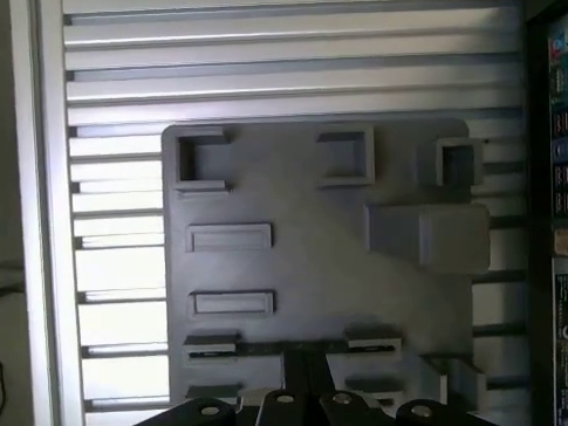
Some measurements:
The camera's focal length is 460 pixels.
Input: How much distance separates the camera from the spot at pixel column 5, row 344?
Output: Somewhere near 114.3 centimeters.
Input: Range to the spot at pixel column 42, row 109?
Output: 33.2 centimeters from the camera.
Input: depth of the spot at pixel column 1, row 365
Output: Looks like 114.4 centimeters.
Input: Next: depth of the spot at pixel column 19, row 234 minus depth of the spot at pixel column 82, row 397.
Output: The spot at pixel column 19, row 234 sits 78.8 centimeters further back.
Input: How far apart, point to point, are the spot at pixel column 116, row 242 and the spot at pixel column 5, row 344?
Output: About 105.8 centimeters.
